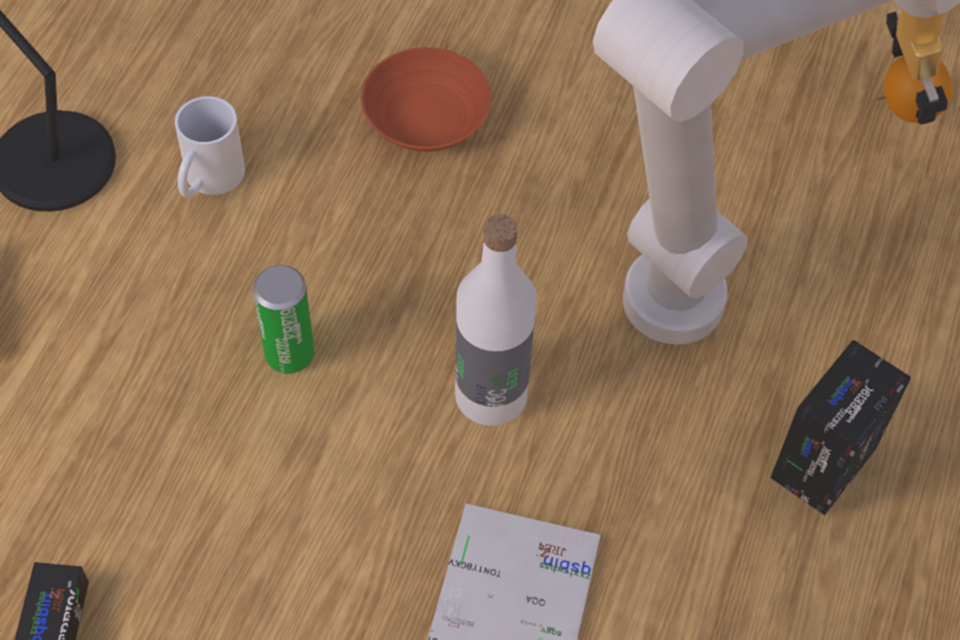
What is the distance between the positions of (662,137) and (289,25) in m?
0.709

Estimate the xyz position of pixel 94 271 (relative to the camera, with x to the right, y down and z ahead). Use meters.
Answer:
(-0.421, -0.053, 1.763)

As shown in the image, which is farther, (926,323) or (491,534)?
(926,323)

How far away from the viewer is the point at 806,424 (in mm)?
1530

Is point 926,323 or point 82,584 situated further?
point 926,323

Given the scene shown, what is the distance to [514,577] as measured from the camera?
1572 mm

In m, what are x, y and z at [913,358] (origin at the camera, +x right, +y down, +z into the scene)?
(0.463, 0.041, 1.726)

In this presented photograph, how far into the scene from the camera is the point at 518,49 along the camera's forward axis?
1.945 m

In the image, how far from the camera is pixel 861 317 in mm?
1753

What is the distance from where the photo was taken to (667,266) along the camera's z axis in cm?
163.1

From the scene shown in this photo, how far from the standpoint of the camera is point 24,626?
4.933ft

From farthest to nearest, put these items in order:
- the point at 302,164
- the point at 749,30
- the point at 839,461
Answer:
the point at 302,164 > the point at 839,461 > the point at 749,30

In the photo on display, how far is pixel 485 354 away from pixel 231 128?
1.373ft

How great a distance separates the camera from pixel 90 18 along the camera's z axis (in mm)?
1956

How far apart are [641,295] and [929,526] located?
0.377 meters

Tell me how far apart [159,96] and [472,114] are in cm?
36.9

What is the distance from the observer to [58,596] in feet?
4.987
